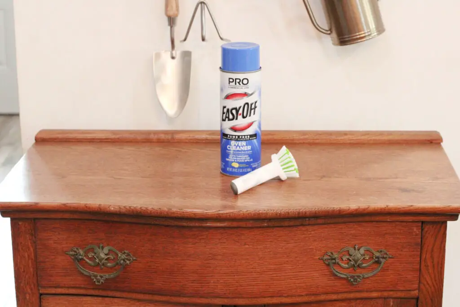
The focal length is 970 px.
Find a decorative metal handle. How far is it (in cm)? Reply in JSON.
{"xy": [356, 261], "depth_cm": 163.1}
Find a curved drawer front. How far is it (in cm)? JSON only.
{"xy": [229, 258], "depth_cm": 162.0}
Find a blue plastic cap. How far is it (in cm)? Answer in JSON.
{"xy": [241, 57], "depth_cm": 164.4}
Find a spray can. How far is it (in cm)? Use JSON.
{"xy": [240, 109], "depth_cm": 167.7}
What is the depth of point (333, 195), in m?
1.628
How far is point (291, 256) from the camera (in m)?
1.627
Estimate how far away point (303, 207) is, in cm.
158.2
